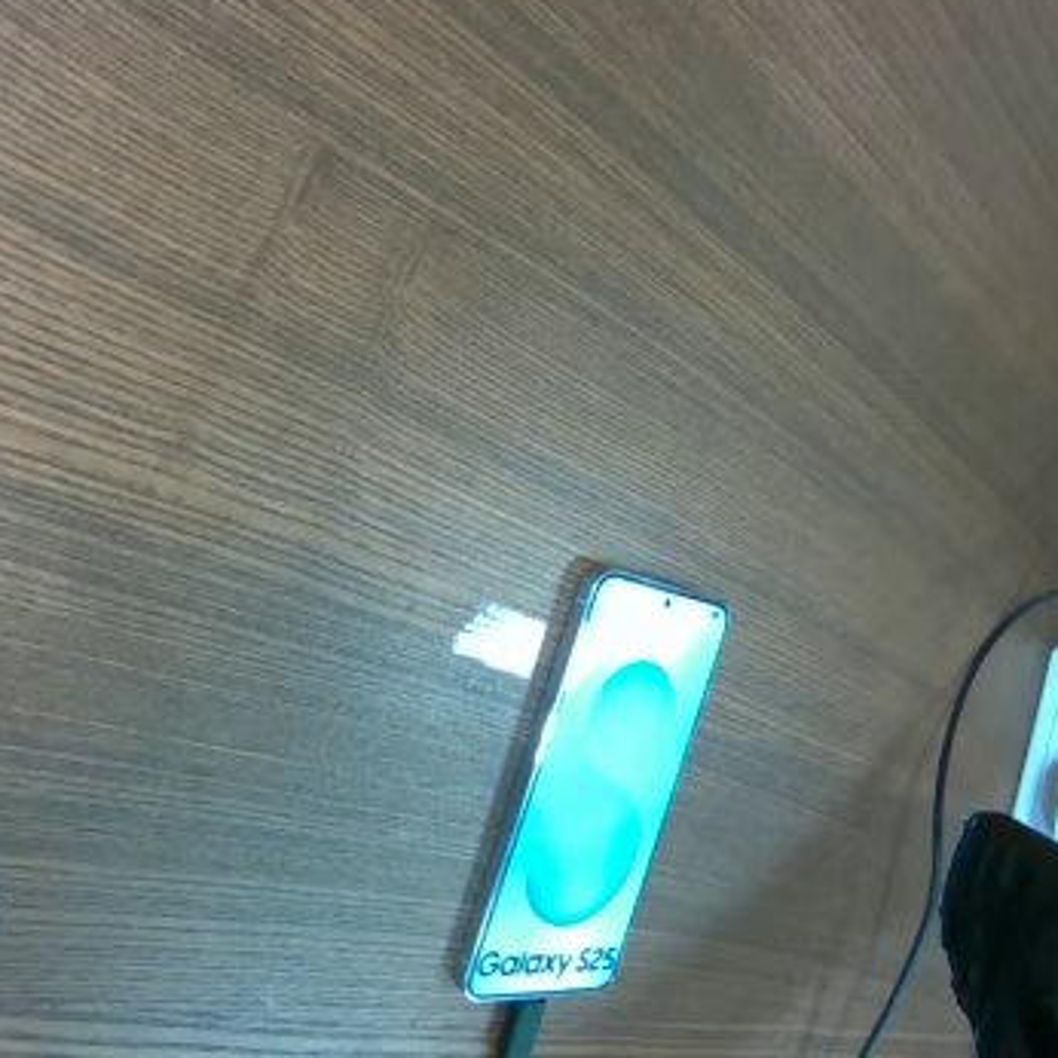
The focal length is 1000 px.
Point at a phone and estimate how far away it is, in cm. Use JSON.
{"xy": [646, 634], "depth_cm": 33.1}
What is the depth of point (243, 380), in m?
0.24
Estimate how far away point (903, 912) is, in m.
0.50
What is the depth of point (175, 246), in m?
0.23
